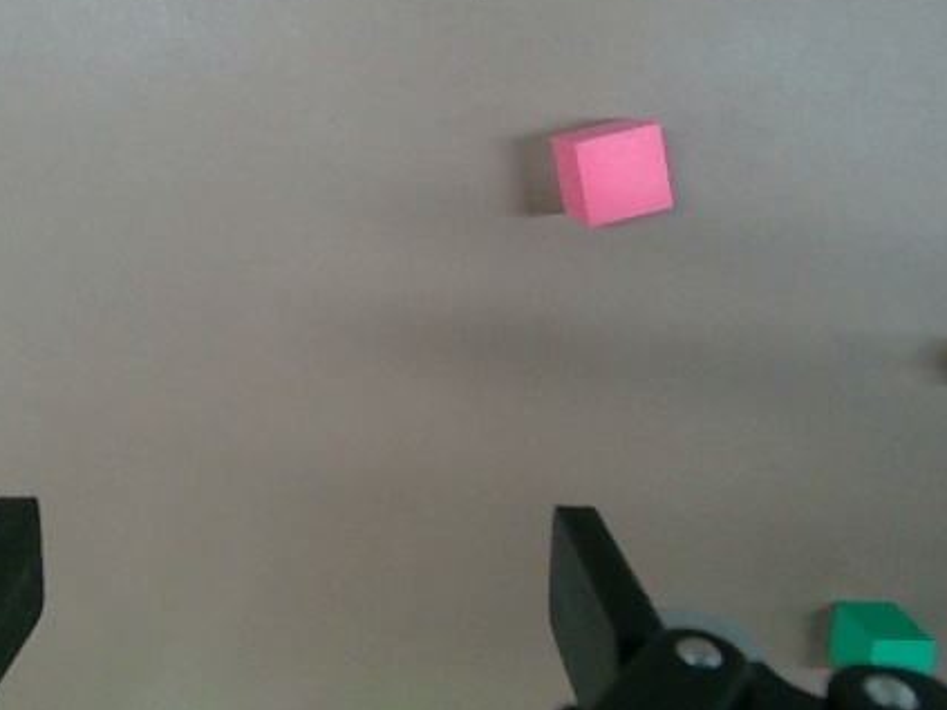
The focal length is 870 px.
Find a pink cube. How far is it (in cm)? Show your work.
Location: (610, 162)
Endpoints: (561, 181), (665, 162)
Span in pixels = sqrt((665 - 561)^2 + (181 - 162)^2) = 106 px
True span: about 7.0 cm
Distance from the camera = focal length * true span / span in pixels = 870 * 7.0 / 106 = 57.5 cm
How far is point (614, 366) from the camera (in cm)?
67.3
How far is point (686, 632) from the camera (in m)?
0.110
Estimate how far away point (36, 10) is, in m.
0.614
